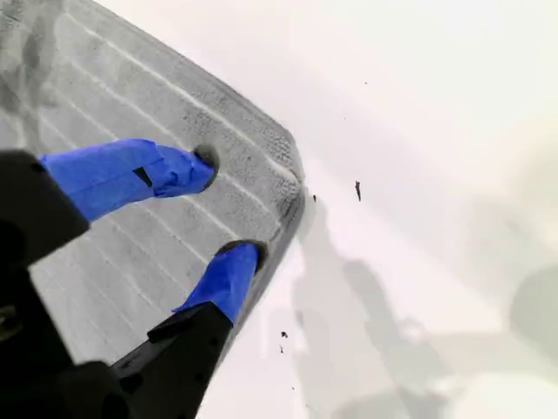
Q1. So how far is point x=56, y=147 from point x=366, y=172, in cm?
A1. 24.5 centimeters

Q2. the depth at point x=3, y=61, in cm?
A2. 33.8 centimeters

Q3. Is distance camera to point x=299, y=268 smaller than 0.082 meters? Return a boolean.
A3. False

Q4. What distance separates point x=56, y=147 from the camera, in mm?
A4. 300 millimeters

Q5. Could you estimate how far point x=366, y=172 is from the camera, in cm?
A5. 17.5 centimeters

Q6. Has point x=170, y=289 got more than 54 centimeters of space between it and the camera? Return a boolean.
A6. False

